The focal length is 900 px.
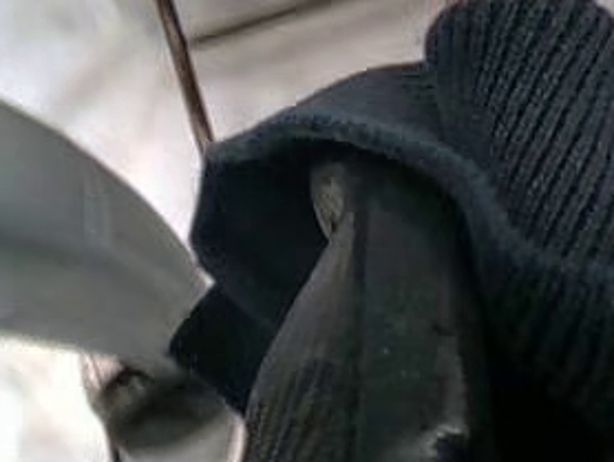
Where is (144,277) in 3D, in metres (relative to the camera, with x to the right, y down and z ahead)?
(-0.074, 0.021, 0.432)

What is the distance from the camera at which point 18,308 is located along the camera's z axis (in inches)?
15.90

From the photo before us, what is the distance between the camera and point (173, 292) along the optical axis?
1.501 feet

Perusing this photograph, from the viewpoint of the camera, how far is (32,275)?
39.0 centimetres

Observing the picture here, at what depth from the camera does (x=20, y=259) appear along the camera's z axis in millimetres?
380

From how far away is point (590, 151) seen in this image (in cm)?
6.7

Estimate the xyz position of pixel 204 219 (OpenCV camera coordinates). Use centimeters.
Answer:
(-1.1, -0.1, 10.3)

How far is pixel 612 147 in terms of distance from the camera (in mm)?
68

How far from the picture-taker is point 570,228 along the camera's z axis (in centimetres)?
6.4

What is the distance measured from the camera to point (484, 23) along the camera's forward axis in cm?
7.6

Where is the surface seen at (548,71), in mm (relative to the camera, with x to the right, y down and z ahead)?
(20, -13, 71)

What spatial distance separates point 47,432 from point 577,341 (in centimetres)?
93.4

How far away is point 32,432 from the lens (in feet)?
3.075

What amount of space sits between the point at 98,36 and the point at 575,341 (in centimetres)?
127.9

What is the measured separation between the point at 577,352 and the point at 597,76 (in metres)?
0.023
